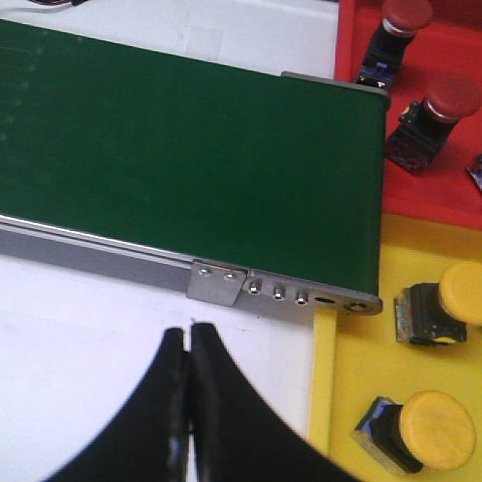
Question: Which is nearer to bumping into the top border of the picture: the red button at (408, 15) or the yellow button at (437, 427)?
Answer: the red button

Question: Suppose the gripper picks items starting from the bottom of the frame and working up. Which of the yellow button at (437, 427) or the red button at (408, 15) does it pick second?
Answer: the red button

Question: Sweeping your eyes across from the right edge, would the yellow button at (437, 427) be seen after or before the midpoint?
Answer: before

